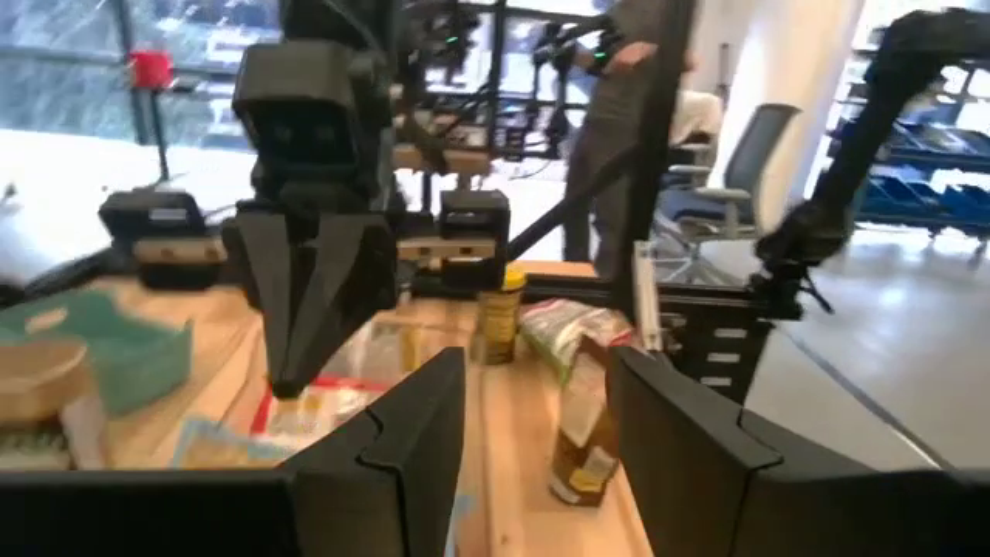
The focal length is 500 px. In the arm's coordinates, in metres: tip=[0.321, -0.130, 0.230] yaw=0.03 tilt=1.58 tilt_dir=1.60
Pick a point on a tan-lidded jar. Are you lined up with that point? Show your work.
Tan-lidded jar: pixel (53, 423)
Going straight down, the gripper lands: below the image
Gap right in the image ≈ -0.269 m
Gap up in the image ≈ 0.161 m
Image right, in the arm's axes = (cos(yaw), sin(yaw)) = (cos(0.03), sin(0.03)) = (1.000, 0.030)
Image up, in the arm's axes = (-sin(yaw), cos(yaw)) = (-0.030, 1.000)
Move = gap right × image right + gap up × image up = -0.269 × (1.000, 0.030) + 0.161 × (-0.030, 1.000) = (-0.274, 0.153) m
Target = tip + move = (0.321, -0.130) + (-0.274, 0.153) = (0.047, 0.023) m
Distance to move = √((-0.274)² + 0.153²) = 0.314 m
Lined up (within 0.02 m)? 0.314 ≥ 0.02, so no
